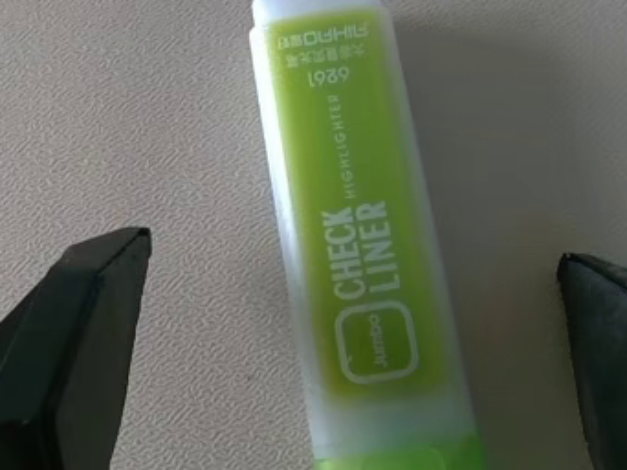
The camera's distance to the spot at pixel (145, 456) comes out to 12.1 centimeters.
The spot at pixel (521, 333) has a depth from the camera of 12.0 centimeters.
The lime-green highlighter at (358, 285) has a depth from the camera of 10.9 centimeters.
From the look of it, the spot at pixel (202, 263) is 12.7 centimeters from the camera.
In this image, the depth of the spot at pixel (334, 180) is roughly 11.3 centimeters.
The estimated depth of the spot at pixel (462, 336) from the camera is 12.1 centimeters.
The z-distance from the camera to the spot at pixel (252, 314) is 12.5 centimeters.
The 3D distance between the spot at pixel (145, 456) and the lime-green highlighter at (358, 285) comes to 4.7 centimeters.
